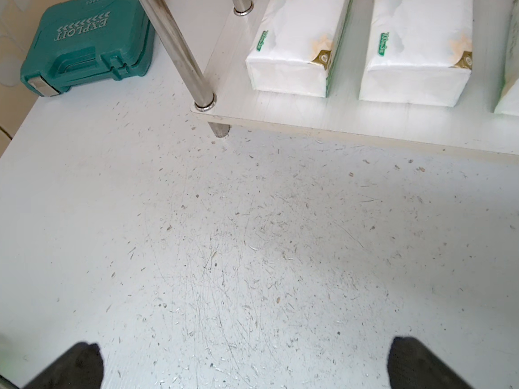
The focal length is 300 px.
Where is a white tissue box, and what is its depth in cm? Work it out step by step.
Position in the image: (295, 44)
Endpoints: (262, 20), (340, 39)
Size in the image = √((340 − 262)² + (39 − 20)²) = 80 px
Physical size ≈ 9.0 cm
Distance from the camera = focal length × physical size / size in the image = 300 × 9.0 / 80 = 33.8 cm
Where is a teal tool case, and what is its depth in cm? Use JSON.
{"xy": [92, 42], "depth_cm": 52.9}
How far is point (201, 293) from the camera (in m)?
0.366
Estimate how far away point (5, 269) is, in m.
0.458
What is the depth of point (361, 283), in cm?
32.5
